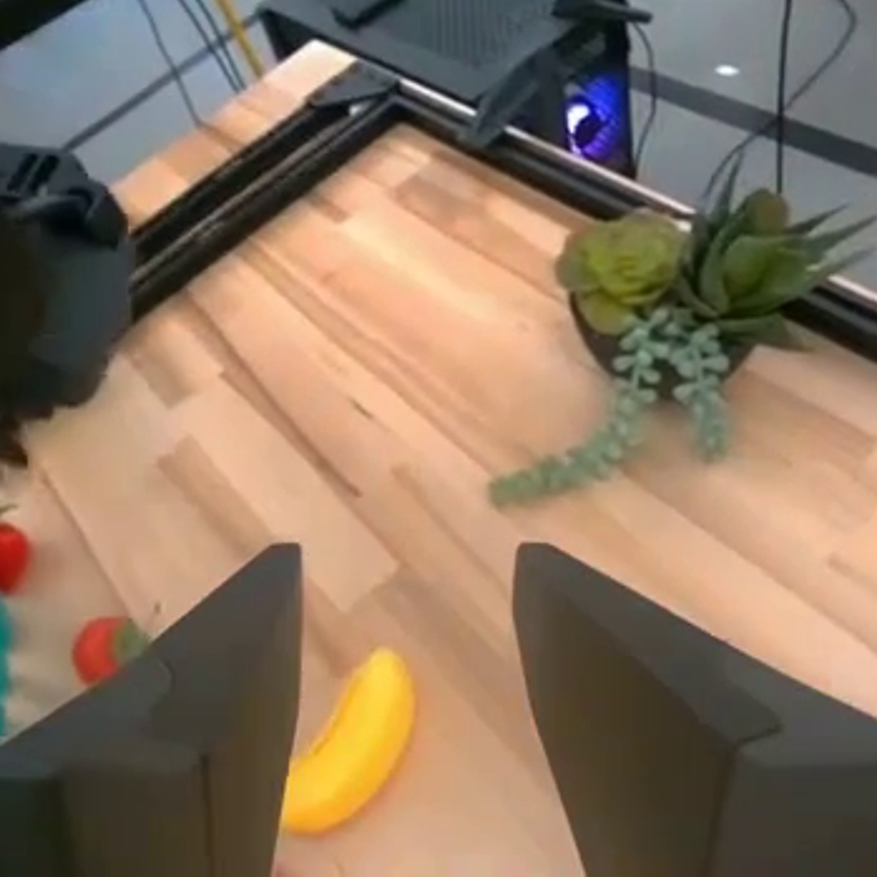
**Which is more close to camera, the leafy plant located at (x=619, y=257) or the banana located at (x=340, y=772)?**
The banana

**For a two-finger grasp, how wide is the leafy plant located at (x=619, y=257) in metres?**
0.060 meters

